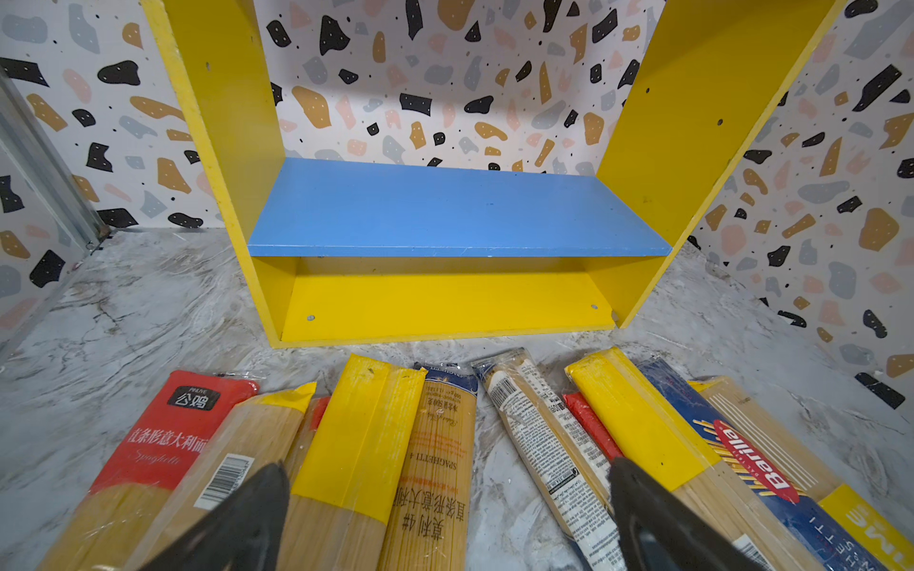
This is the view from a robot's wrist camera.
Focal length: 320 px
**Question:** With the camera turned upside down around its lens axis, which side of the red pack at (173, 431) would the Barilla pack at (801, 514) be on, left or right?
**Answer:** left

**Question:** If the arm reached for the image centre instead of the Barilla pack at (801, 514), which way would it need to shift to reach the Barilla pack at (801, 514), right or left?
**Answer:** right

